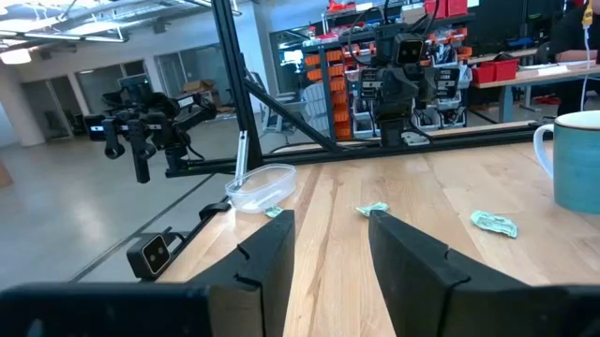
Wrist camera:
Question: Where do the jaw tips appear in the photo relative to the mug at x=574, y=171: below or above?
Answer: below

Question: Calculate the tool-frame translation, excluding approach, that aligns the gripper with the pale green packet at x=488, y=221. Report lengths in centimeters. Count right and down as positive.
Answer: [+24.0, +15.2]

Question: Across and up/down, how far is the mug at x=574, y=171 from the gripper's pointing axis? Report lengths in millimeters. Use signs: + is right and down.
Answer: [+339, +82]

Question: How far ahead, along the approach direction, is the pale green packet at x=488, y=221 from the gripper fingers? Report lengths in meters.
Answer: 0.260

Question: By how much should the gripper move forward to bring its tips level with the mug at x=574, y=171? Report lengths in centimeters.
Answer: 26.6

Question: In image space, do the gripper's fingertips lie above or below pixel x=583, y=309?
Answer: above

